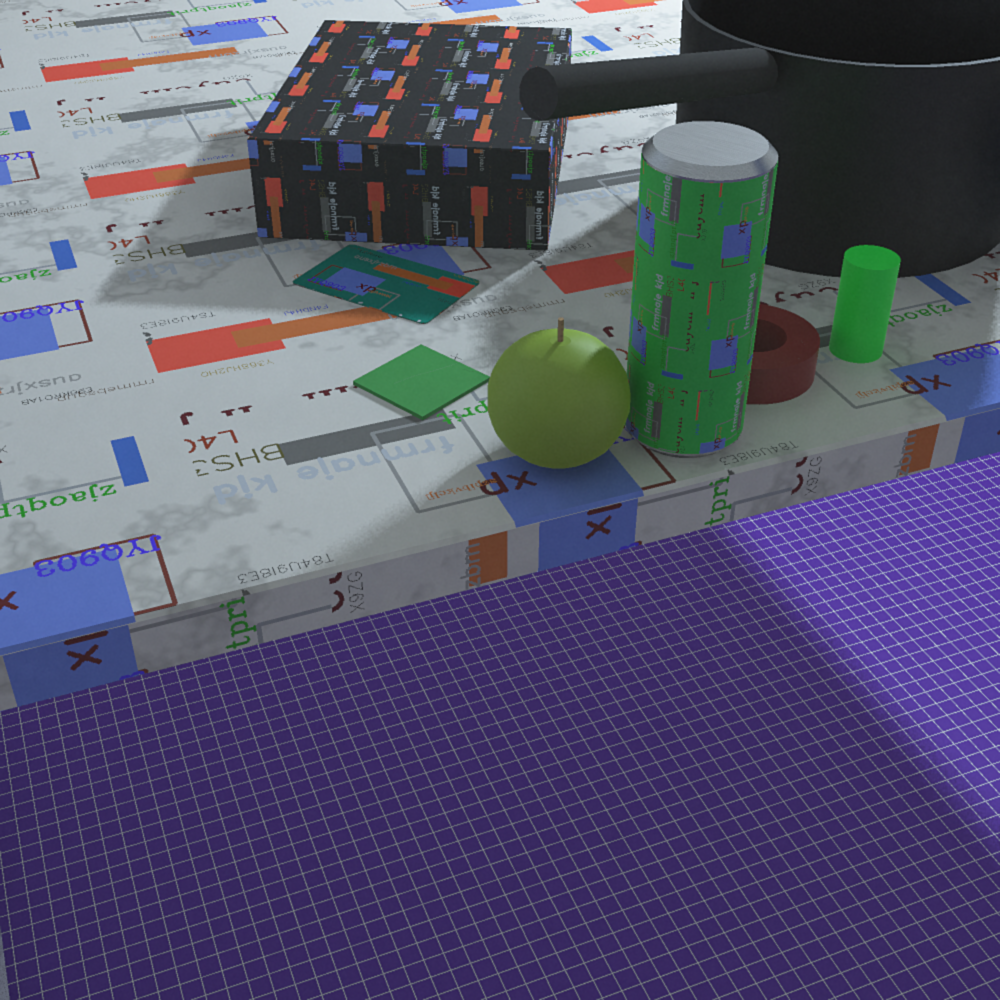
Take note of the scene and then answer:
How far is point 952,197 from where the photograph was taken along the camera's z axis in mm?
702

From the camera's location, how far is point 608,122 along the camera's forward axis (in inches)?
35.52

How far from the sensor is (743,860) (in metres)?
1.366

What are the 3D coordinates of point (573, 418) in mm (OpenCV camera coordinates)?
(30, -33, 548)

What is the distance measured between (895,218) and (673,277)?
8.75 inches

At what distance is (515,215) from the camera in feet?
2.423

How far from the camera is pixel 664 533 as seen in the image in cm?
58.8

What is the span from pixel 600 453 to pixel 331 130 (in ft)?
0.920

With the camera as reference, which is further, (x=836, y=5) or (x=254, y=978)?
(x=254, y=978)

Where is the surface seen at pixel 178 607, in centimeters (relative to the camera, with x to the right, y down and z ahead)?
(-12.1, 4.1, 51.2)

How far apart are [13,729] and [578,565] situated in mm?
704

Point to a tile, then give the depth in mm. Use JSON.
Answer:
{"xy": [421, 381], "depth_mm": 636}

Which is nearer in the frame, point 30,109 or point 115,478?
point 115,478

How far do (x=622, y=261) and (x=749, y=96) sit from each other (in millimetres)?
108

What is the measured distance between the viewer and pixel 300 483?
574mm

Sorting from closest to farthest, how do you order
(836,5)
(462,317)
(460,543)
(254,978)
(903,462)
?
(460,543) < (903,462) < (462,317) < (836,5) < (254,978)

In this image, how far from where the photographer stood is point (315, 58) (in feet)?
2.722

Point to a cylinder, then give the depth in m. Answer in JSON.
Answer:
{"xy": [864, 303], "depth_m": 0.635}

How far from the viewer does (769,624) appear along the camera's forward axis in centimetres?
165.0
